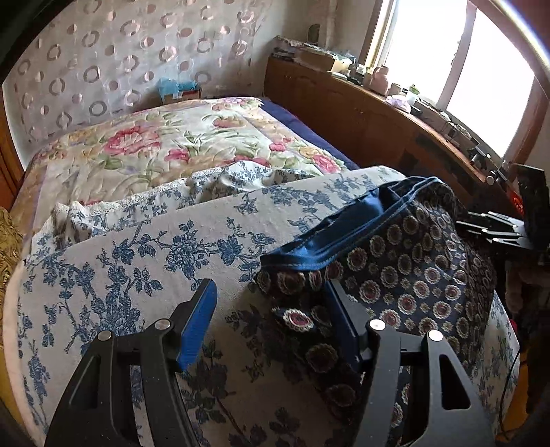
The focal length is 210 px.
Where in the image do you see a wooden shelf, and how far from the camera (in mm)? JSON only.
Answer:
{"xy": [361, 113], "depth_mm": 1116}

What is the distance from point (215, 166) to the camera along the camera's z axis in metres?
0.62

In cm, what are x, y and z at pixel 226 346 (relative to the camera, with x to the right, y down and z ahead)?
(-2.5, 6.7, 11.0)

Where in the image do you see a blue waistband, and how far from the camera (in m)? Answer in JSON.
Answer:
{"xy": [344, 237], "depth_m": 0.141}

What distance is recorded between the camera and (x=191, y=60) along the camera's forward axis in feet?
3.89

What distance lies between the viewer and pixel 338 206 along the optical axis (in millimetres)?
205

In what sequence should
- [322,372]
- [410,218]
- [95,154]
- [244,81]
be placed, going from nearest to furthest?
[322,372]
[410,218]
[95,154]
[244,81]

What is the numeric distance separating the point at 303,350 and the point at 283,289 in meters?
0.04

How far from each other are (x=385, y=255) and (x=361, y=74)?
1.75 meters

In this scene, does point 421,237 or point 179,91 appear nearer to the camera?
point 421,237

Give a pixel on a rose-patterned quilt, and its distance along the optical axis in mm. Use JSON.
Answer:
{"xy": [172, 144], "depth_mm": 673}

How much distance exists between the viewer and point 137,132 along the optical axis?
0.71 m

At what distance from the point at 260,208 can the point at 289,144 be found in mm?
710

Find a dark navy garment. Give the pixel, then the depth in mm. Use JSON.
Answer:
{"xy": [413, 275], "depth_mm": 144}

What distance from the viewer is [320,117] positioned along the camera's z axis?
138.0cm

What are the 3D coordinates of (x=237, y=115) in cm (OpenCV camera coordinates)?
(-15.4, -56.8, 91.7)

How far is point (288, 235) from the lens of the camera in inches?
6.72

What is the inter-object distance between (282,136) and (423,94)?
125.2 centimetres

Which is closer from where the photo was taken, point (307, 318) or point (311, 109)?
point (307, 318)

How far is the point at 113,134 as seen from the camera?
0.68m

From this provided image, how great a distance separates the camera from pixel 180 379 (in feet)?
0.30
